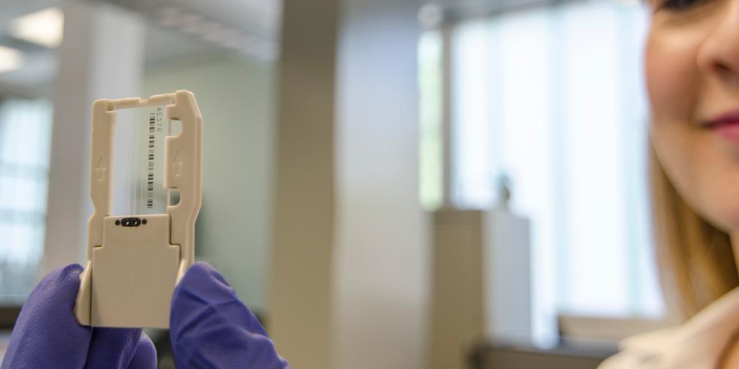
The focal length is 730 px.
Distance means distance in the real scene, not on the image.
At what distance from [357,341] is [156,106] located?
5.96ft

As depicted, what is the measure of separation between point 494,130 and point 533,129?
284 millimetres

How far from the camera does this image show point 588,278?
15.7 feet

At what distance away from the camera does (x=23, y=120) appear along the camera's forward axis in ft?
24.3

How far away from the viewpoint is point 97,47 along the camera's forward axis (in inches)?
116

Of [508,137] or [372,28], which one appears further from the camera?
[508,137]

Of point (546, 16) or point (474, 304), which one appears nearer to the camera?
point (474, 304)

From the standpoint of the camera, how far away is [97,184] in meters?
0.59

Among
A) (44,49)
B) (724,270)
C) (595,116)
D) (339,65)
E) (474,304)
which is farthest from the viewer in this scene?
(44,49)

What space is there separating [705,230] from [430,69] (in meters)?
4.56

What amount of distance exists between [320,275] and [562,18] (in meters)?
3.45

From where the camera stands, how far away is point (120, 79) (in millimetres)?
3000

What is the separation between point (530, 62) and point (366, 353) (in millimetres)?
3248

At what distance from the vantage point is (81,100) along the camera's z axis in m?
2.84

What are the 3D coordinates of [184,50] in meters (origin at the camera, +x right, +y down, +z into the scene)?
(-1.59, -1.15, 6.19)

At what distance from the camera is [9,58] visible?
6422mm

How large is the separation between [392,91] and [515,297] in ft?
4.40

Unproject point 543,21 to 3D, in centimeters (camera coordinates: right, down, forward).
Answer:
(121, -113, 509)

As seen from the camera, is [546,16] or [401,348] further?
[546,16]

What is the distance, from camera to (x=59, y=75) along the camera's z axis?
2.97m

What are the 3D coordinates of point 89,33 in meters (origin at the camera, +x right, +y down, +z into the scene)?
(-1.16, -0.63, 2.98)

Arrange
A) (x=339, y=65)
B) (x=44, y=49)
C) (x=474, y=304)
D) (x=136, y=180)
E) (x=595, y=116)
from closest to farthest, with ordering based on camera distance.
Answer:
(x=136, y=180) → (x=339, y=65) → (x=474, y=304) → (x=595, y=116) → (x=44, y=49)

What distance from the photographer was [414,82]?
261 centimetres
